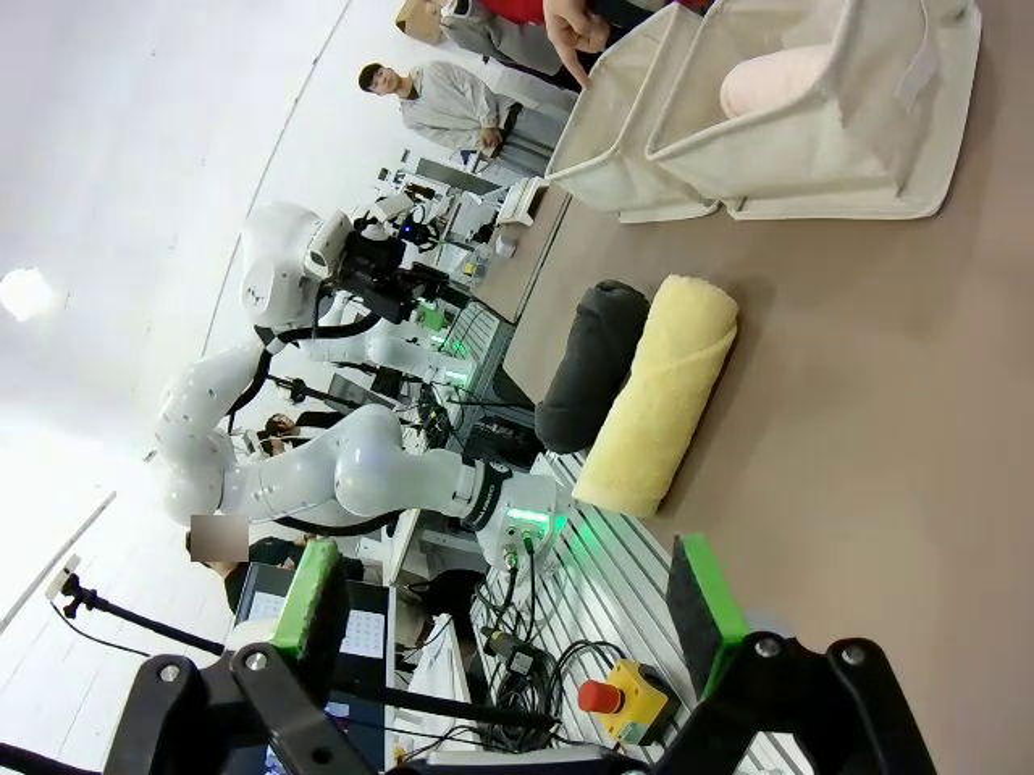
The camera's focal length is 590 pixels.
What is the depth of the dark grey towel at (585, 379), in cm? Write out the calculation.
Actual size ≈ 20.3 cm
Endpoints: (557, 450), (624, 286)
Apparent size = √((624 − 557)² + (450 − 286)²) = 177 px
Depth = focal length × actual size / apparent size = 590 × 20.3 / 177 = 67.7 cm
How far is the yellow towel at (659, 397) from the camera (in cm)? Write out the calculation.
Actual size ≈ 21.1 cm
Endpoints: (613, 508), (708, 284)
Apparent size = √((708 − 613)² + (508 − 284)²) = 243 px
Depth = focal length × actual size / apparent size = 590 × 21.1 / 243 = 51.2 cm
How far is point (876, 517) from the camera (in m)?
0.305
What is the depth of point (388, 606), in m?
1.328
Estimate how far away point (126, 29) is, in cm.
336.2
